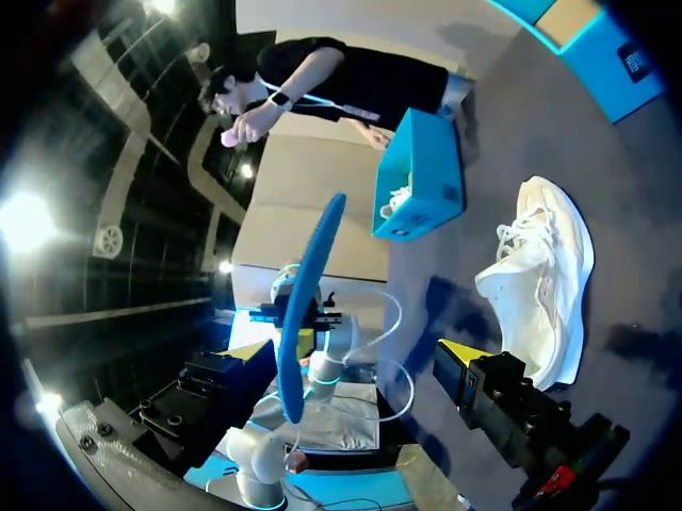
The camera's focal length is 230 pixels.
- closest to lens, point (432, 151) or the insole near (292, 343): the insole near (292, 343)
- point (334, 187) z distance from camera: 2.2 metres
- point (336, 145) vs the shoe near (545, 279) nearer camera: the shoe near (545, 279)
- which farther point (456, 252) vs point (341, 153): point (341, 153)
- point (357, 220) z distance from camera: 2.2 metres
- camera depth of point (264, 246): 1.9 metres
- point (336, 145) / the shoe near (545, 279) distance: 2.5 metres
